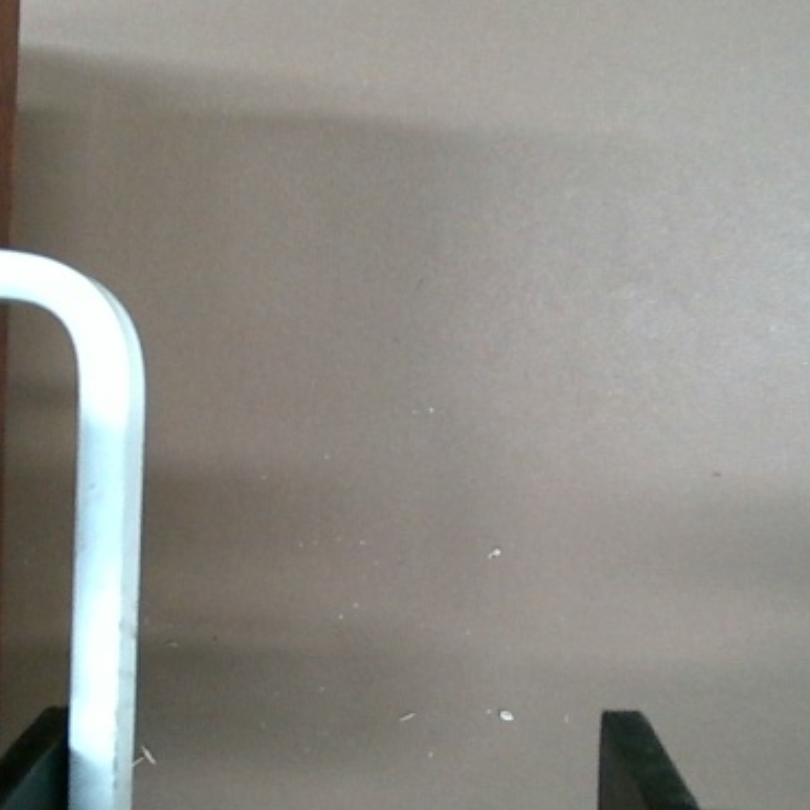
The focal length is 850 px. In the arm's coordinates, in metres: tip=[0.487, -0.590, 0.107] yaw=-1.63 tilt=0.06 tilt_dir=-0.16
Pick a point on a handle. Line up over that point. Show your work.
Handle: pixel (108, 556)
Where the gripper would land: (369, 613)
Error right in the picture ≈ -0.033 m
Error up in the picture ≈ 0.045 m
Picture right, in the arm's axes = (cos(yaw), sin(yaw)) = (cos(-1.63), sin(-1.63)) = (-0.059, -0.998)
Picture up, in the arm's axes = (-sin(yaw), cos(yaw)) = (0.998, -0.059)
Move = error right · picture right + error up · picture up = -0.033 · (-0.059, -0.998) + 0.045 · (0.998, -0.059) = (0.047, 0.030) m
New position = tip + move = (0.487, -0.590) + (0.047, 0.030) = (0.534, -0.560) m
Length of the move = √(0.047² + 0.030²) = 0.056 m
Lined up already (within 0.02 m)? 0.056 ≥ 0.02, so no
